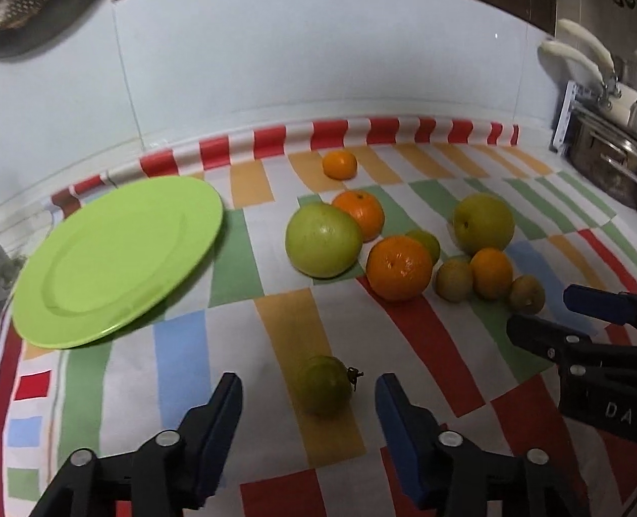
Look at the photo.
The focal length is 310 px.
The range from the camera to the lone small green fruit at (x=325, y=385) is thirteen centimetres.
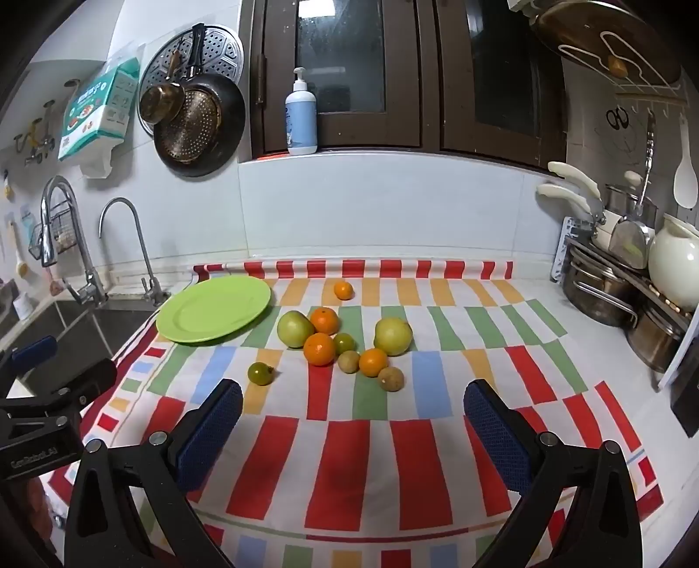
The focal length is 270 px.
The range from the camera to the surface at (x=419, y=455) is twenty-two centimetres.
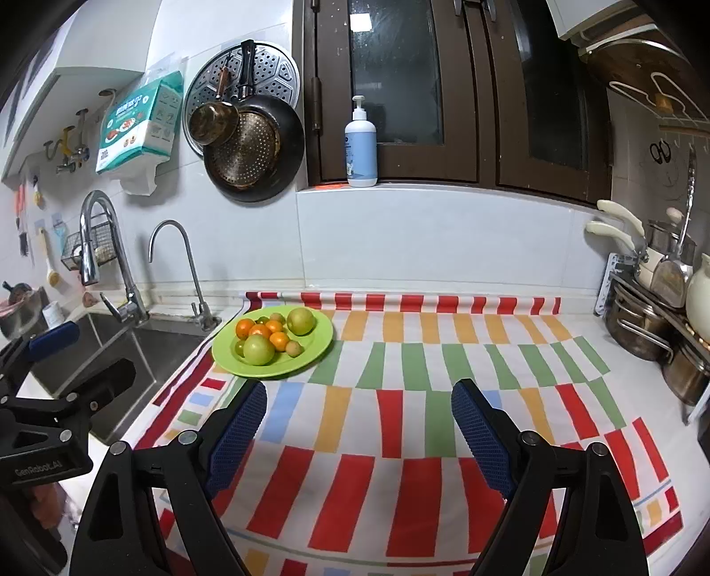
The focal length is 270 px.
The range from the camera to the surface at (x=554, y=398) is thirty-one centimetres.
